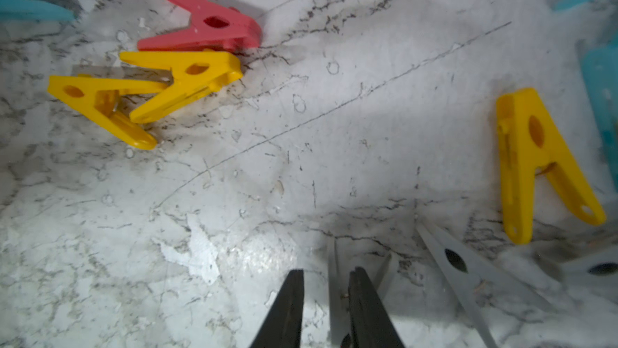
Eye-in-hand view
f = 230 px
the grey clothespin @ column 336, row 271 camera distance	110 millimetres
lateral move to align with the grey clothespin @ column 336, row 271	4 millimetres right
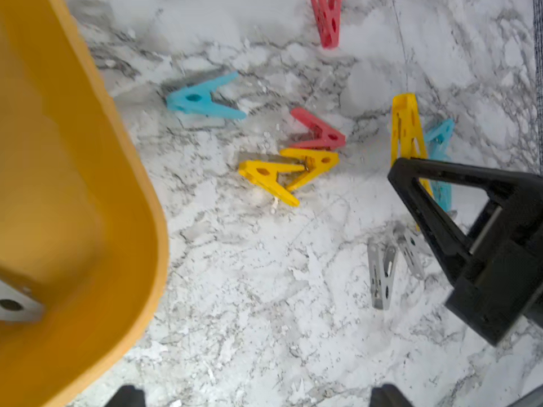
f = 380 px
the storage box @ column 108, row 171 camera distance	176 millimetres
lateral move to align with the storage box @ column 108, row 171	65 millimetres left
